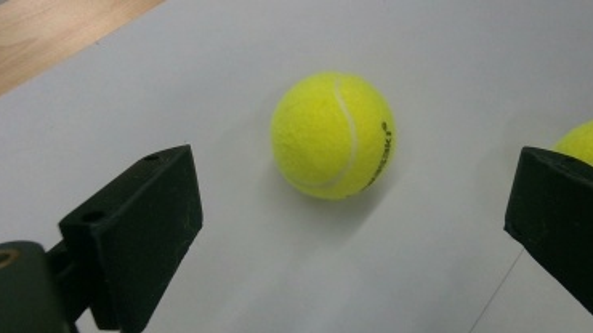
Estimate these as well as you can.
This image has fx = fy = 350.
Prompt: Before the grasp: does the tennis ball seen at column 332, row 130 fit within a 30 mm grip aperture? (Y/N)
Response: N

